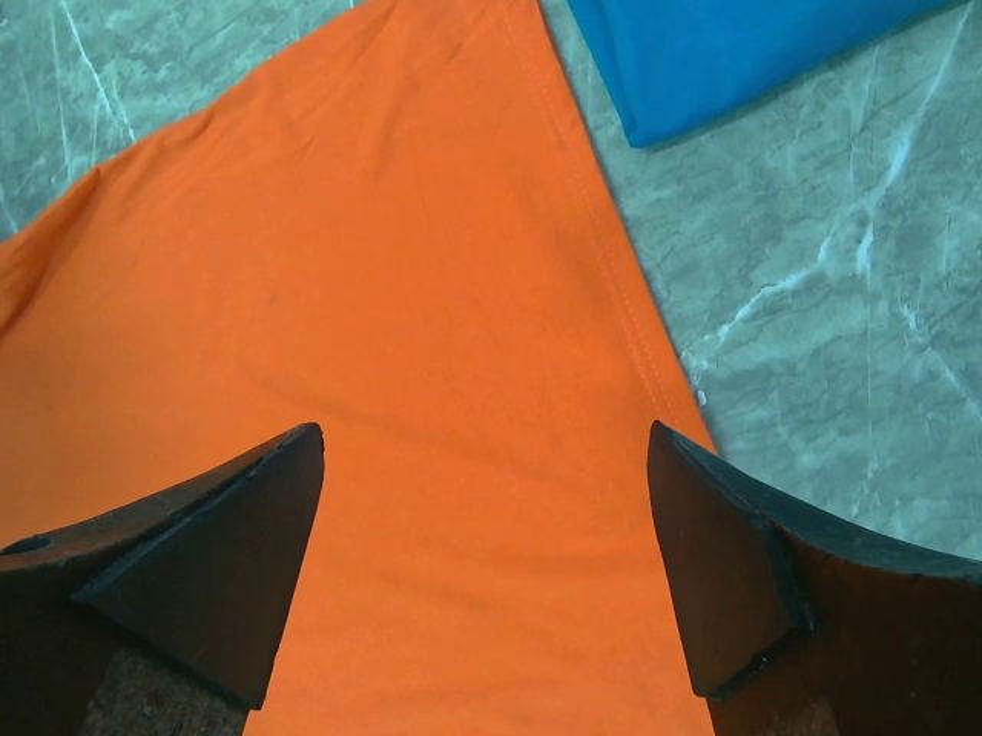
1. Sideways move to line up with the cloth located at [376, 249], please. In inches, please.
Left 2.4 inches.
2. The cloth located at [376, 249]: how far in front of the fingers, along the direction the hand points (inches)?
6.5 inches.
